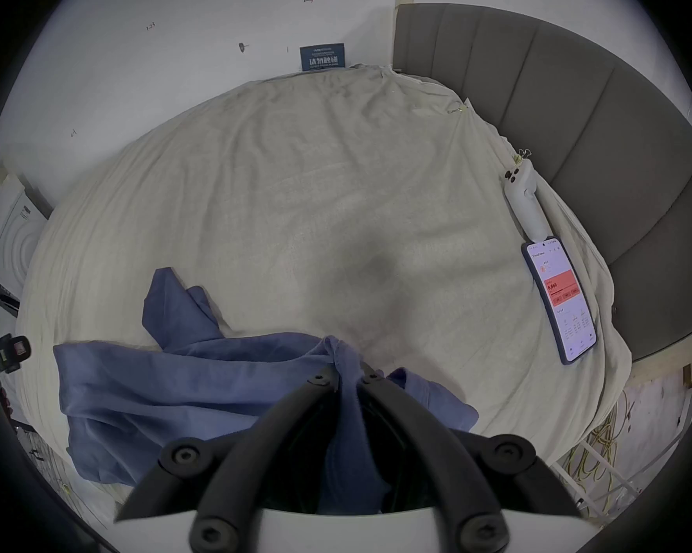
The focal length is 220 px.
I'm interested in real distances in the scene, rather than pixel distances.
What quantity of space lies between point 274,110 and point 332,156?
0.900 feet

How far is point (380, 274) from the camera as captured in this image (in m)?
0.219

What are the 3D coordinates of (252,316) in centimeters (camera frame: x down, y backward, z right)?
(4.0, -20.7, -9.3)

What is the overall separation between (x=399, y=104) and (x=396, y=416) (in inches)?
20.85

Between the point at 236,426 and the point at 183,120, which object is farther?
the point at 183,120

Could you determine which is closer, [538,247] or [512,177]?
[538,247]

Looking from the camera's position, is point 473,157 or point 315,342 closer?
point 315,342

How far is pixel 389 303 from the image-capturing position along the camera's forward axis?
0.679ft

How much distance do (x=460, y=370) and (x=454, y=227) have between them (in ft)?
0.520

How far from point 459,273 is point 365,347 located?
125mm

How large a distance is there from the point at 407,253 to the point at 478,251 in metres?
0.088

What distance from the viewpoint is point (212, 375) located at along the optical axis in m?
0.154

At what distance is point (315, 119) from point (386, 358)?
1.390 feet

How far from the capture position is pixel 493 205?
0.251 m

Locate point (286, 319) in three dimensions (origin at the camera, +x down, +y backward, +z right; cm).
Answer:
(4.2, -20.5, -5.7)

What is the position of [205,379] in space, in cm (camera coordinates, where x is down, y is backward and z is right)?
(8.9, -15.2, -11.9)

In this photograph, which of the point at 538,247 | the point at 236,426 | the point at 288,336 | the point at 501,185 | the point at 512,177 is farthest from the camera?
the point at 501,185

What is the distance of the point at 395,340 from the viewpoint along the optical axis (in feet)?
0.634

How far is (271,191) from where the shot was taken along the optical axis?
27.5cm

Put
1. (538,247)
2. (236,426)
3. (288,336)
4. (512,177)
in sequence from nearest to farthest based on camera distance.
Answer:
(236,426) < (288,336) < (538,247) < (512,177)

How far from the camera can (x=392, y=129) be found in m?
0.328

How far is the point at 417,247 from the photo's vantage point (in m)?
0.229

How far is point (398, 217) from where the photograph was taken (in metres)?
0.246
